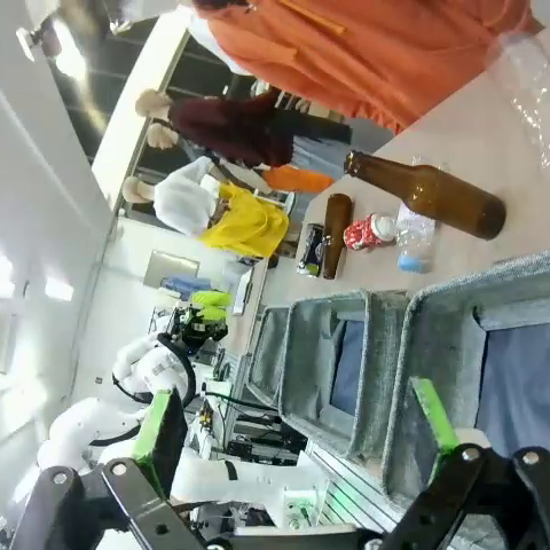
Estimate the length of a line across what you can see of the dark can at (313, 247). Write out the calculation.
Actual size: about 12.5 cm
Opposite edges: (307, 275), (319, 225)
Size in the image = sqrt((319 - 307)^2 + (275 - 225)^2) = 51 px
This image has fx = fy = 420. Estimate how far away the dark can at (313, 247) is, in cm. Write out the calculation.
Distance = focal length * actual size / size in the image = 420 * 12.5 / 51 = 102.9 cm
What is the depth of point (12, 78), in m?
2.115
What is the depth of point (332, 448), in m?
0.528
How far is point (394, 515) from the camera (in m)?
0.673
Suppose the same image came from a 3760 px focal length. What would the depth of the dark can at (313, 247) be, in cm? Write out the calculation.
Distance = focal length * actual size / size in the image = 3760 * 12.5 / 51 = 921.6 cm
